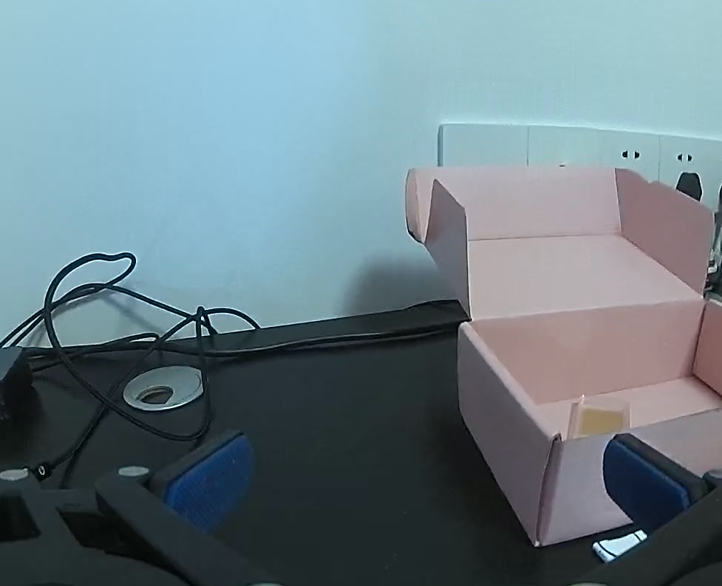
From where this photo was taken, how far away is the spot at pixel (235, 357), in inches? About 15.5 in.
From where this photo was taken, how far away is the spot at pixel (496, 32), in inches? About 17.7 in.
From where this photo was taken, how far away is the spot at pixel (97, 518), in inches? About 3.3 in.
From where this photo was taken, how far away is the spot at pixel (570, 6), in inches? About 18.1 in.
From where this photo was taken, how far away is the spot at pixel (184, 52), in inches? About 15.5 in.
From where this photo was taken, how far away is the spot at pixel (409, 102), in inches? About 17.7 in.
